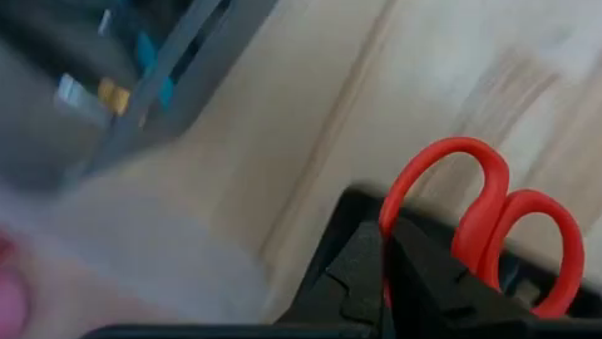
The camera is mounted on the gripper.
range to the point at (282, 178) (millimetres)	206
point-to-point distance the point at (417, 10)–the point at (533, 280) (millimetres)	137
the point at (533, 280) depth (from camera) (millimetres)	180
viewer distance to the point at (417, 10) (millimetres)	183
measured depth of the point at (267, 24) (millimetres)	195
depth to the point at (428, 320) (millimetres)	63
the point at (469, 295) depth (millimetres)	63
